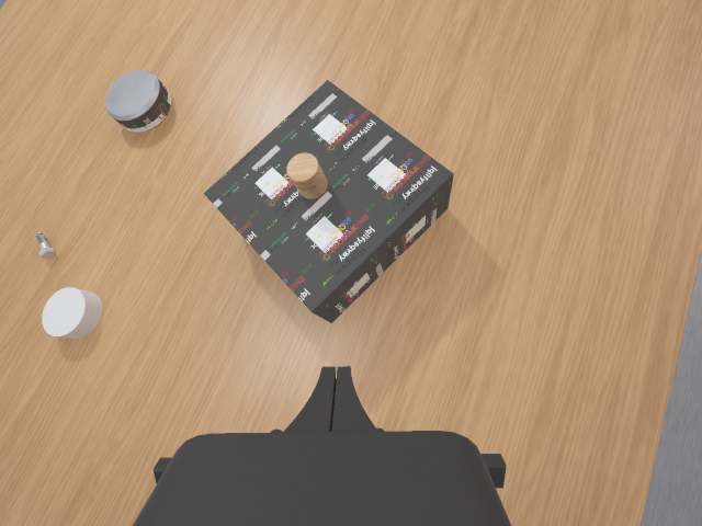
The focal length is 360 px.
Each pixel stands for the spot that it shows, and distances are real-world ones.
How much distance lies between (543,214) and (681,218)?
12.6 cm

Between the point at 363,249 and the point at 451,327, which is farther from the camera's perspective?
the point at 451,327

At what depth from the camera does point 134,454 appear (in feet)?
1.28

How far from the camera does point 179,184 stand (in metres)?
0.48

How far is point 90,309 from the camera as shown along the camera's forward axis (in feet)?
1.42

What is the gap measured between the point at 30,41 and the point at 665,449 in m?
1.56

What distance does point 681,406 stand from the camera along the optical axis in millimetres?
863

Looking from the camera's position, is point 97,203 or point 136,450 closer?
point 136,450

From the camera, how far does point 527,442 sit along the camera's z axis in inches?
12.89

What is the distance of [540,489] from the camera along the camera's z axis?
0.32m

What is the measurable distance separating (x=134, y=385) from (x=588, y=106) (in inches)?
23.98

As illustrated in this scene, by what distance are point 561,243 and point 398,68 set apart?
0.30 m

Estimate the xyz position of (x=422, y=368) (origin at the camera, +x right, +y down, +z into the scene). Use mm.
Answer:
(72, 106, 362)

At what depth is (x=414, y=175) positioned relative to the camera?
1.115ft

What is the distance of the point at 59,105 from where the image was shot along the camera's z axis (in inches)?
22.59

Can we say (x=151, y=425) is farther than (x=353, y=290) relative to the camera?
Yes

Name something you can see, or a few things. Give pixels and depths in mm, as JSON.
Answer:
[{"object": "cylinder", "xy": [307, 175], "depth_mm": 320}, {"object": "bolt", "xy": [45, 247], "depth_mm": 481}, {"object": "box", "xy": [352, 208], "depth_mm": 342}, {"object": "can", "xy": [138, 101], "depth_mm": 495}]

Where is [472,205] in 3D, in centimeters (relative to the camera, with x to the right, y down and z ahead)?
(13.5, -6.4, 40.1)
